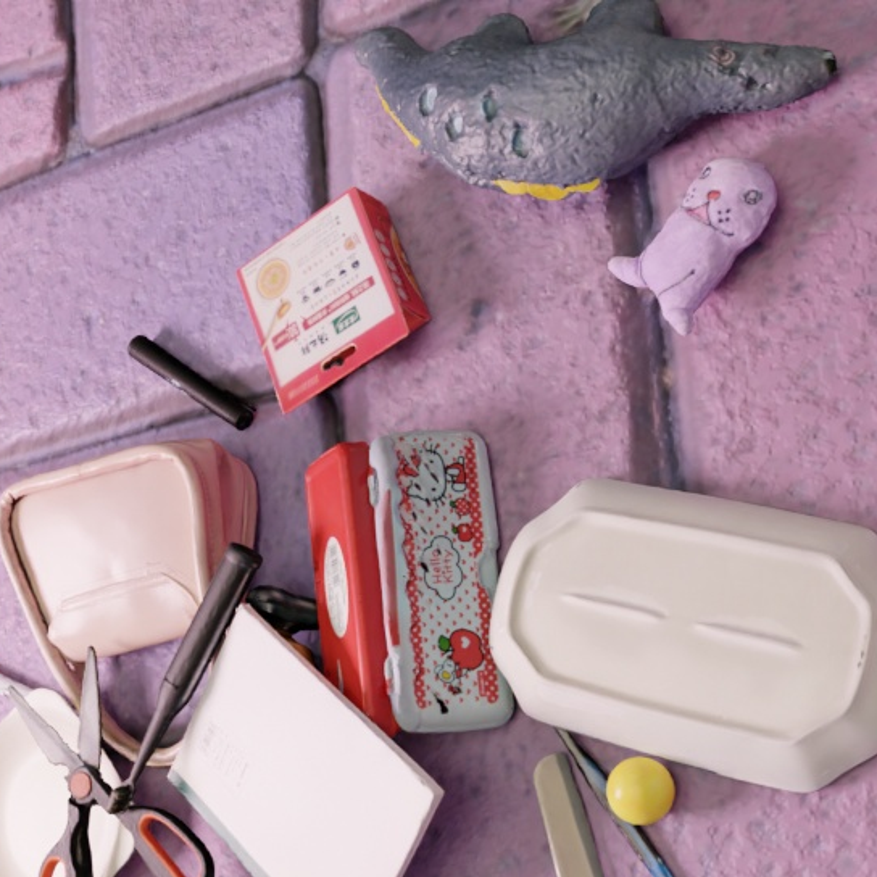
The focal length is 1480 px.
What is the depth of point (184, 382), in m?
1.113
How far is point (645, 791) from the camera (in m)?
0.861
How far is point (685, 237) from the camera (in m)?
0.889
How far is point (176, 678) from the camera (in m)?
1.006
